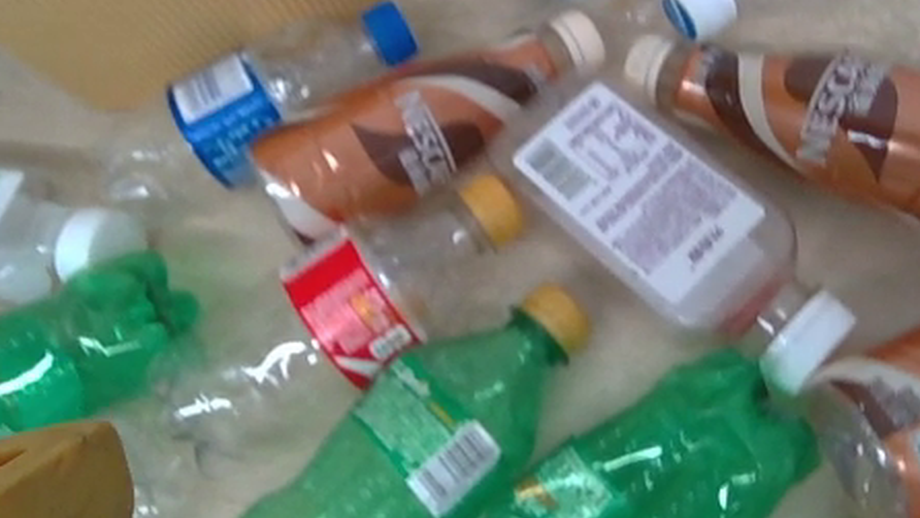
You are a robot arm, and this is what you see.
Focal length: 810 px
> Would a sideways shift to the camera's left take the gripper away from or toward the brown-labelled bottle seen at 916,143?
Away from.
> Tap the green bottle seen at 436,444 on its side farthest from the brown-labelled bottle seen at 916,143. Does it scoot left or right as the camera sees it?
Right.
